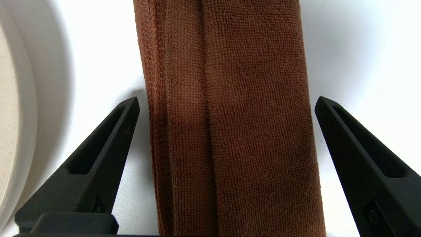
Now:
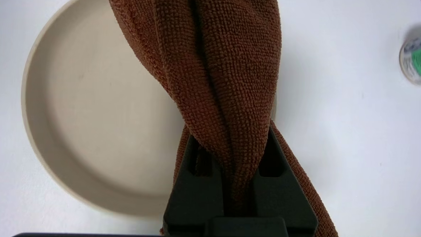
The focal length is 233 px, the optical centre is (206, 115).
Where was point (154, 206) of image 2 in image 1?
out of view
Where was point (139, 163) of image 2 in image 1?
out of view
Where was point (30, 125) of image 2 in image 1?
out of view
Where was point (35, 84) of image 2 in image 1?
out of view
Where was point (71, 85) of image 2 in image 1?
out of view
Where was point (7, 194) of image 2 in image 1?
out of view
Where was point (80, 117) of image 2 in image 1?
out of view
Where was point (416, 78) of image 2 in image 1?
out of view
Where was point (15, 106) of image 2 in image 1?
out of view
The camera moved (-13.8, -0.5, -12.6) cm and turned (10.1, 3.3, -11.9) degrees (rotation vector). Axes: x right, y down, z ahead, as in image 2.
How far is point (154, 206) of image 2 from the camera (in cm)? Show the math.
Same point in image 1: out of view, so can't triangulate
Depth ≈ 20.4 cm
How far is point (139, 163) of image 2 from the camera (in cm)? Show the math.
Same point in image 1: out of view, so can't triangulate
Depth ≈ 21.8 cm
